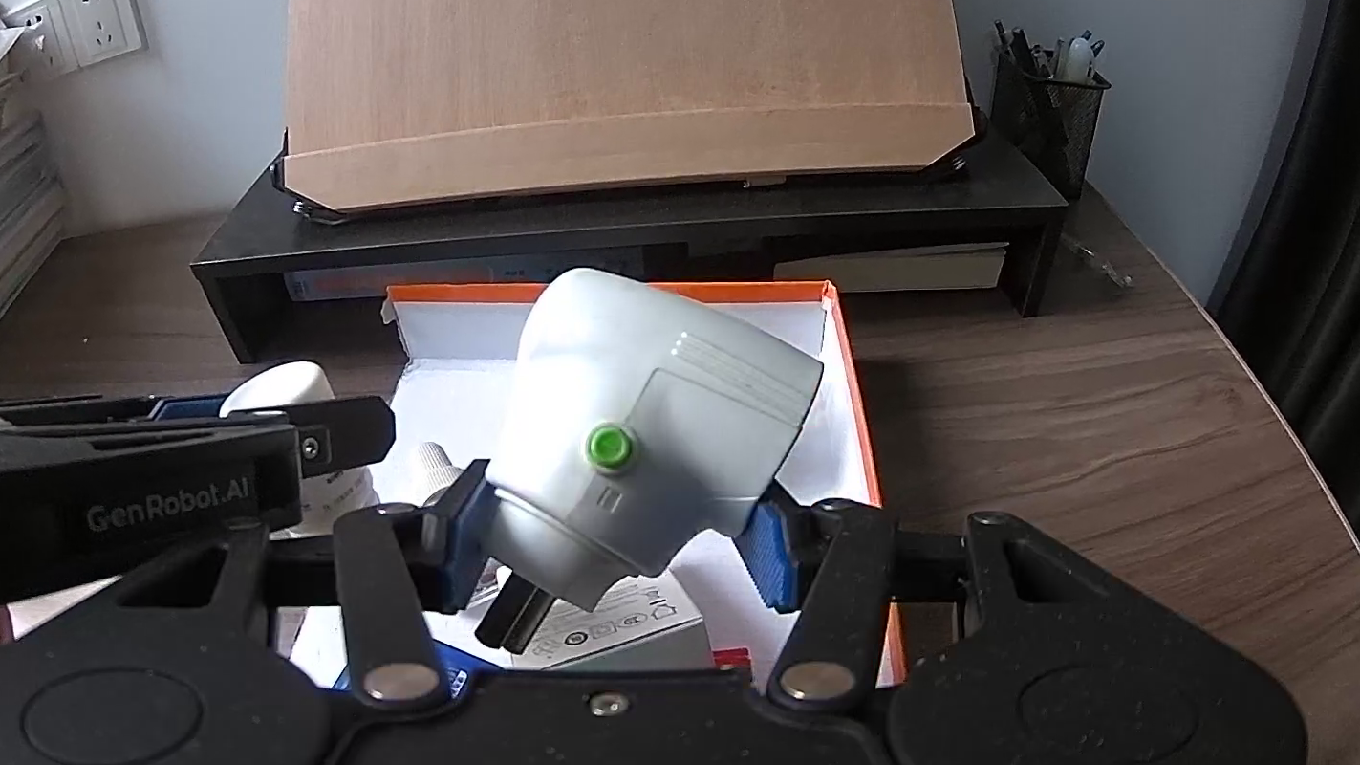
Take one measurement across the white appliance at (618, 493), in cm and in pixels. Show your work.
True size ≈ 5.8 cm
Opposite edges: (576, 604), (694, 300)
Size in the image = √((694 − 576)² + (604 − 300)²) = 326 px
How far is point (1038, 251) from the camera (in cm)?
34.8
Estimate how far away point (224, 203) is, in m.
0.60
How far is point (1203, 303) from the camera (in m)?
0.64
